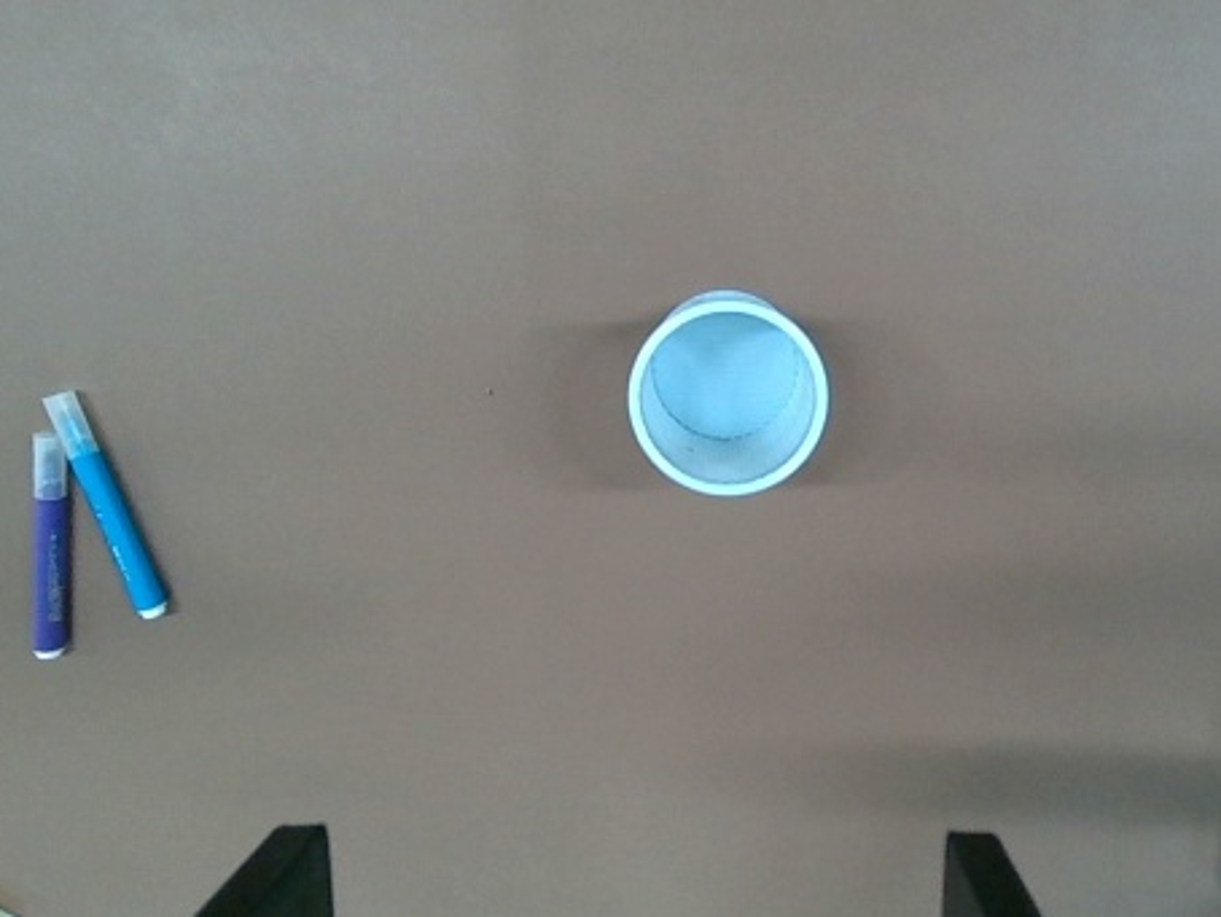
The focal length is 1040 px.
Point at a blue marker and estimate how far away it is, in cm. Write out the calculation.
Location: (63, 407)
Edges: (59, 395), (157, 616)
Apparent span = sqrt((157 - 59)**2 + (616 - 395)**2) = 242 px
Physical span ~ 13.0 cm
Depth = focal length * physical span / apparent span = 1040 * 13.0 / 242 = 55.9 cm
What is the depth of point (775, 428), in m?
0.542
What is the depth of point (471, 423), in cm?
56.3
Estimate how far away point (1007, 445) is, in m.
0.571
